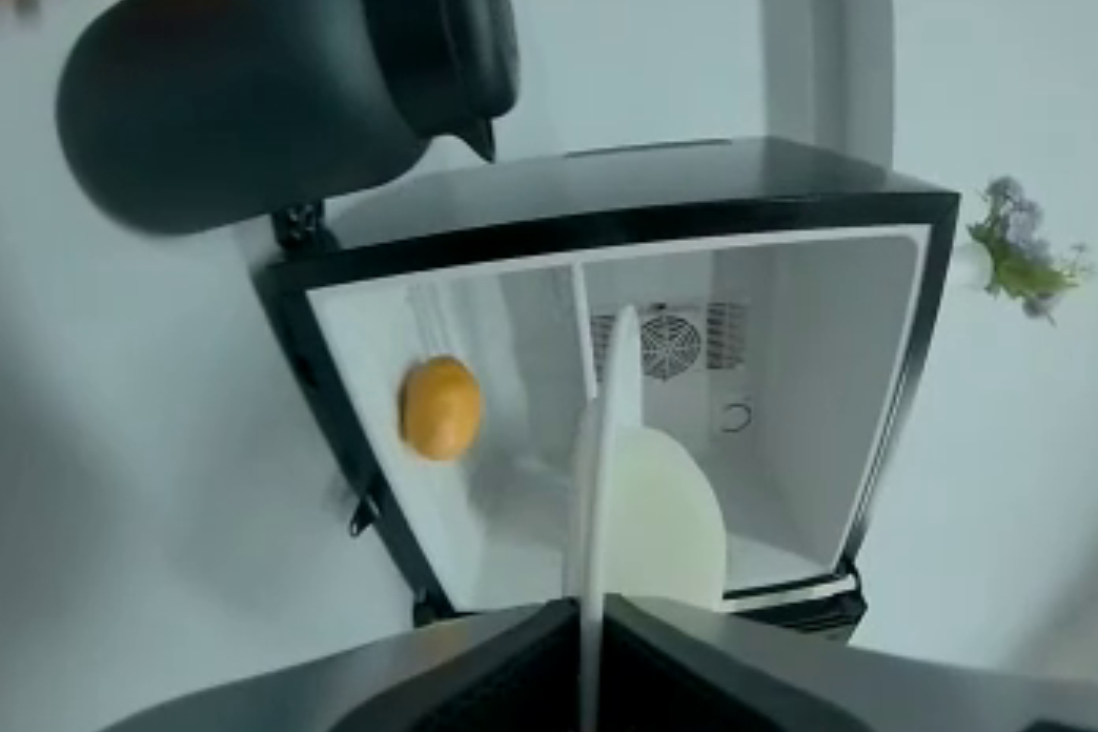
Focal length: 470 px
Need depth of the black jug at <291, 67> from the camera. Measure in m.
0.149 m
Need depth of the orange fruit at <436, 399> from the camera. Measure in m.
0.379 m
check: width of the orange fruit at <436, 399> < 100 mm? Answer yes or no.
yes
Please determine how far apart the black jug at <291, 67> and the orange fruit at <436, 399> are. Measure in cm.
27.0 cm
